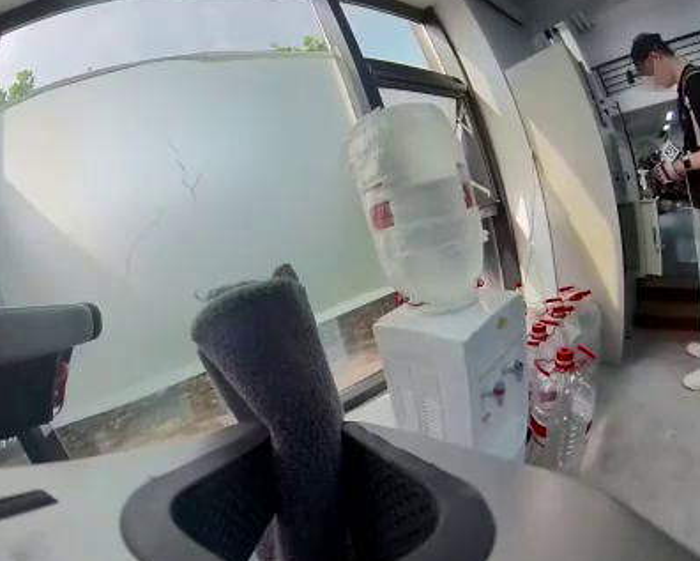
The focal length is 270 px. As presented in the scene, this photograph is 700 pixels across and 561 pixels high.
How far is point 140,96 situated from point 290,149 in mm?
640

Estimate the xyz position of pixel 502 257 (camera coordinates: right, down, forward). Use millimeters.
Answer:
(1038, -161, 1726)

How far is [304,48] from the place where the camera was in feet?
3.492

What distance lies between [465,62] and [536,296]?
1578 millimetres

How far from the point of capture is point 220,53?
86.7 centimetres

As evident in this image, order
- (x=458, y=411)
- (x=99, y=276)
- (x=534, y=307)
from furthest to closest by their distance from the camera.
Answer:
(x=534, y=307) → (x=99, y=276) → (x=458, y=411)

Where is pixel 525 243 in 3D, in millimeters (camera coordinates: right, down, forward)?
(1128, -243, 1589)

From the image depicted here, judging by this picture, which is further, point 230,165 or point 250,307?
point 230,165

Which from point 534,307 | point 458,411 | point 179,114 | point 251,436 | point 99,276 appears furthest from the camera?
point 534,307

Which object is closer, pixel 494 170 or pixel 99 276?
pixel 99 276

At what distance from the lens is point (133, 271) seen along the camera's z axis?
73.2 centimetres

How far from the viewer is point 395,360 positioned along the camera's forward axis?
66.6 cm

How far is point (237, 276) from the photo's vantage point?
92.1cm

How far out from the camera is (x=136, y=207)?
73.6 centimetres

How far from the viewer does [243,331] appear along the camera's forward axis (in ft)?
0.270

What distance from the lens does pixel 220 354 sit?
0.271ft

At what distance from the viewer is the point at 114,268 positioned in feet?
2.285

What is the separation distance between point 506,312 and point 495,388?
17.6 cm

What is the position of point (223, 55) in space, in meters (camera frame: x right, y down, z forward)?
(-0.503, -0.974, 0.875)

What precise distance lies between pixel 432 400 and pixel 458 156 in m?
0.552

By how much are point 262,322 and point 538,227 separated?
188.2 centimetres

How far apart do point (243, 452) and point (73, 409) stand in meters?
1.146

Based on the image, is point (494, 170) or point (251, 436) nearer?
point (251, 436)
